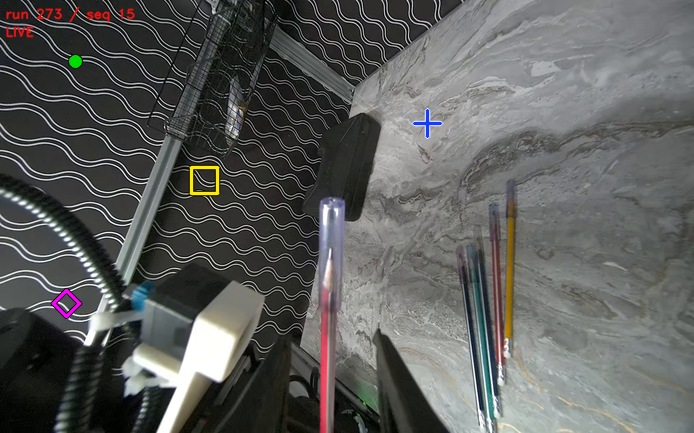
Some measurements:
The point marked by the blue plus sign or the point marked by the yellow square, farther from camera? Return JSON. {"answer": "point marked by the yellow square"}
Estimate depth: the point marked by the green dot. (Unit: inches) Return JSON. {"answer_in": 17.7}
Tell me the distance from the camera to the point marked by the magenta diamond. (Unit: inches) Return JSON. {"answer_in": 16.4}
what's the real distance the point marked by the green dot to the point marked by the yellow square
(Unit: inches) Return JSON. {"answer_in": 11.3}
